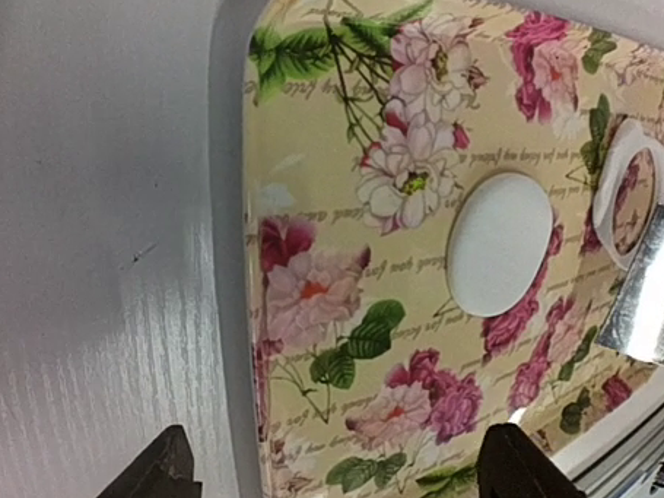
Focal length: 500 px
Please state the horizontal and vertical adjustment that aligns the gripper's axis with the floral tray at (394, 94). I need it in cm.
To center the floral tray at (394, 94) on the tool axis, the gripper moves 1.4 centimeters right and 5.3 centimeters up.
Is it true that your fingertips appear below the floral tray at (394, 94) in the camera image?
Yes.
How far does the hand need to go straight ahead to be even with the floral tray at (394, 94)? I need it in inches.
Along the gripper's pointing direction, the floral tray at (394, 94) lies ahead of the fingertips by 3.1 inches.
